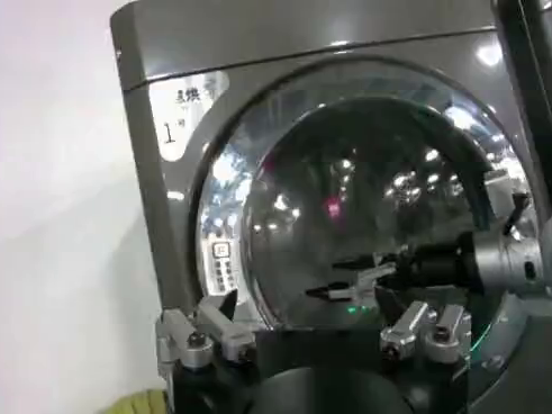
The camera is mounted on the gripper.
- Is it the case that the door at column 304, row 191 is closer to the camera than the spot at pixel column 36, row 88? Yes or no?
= Yes.
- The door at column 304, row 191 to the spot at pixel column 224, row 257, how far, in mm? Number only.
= 155
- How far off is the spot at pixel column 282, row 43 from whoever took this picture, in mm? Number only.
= 562
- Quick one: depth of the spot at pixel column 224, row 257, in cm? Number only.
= 51.8
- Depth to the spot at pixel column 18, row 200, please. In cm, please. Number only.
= 112.4
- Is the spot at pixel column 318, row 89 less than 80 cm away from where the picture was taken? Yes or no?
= Yes.
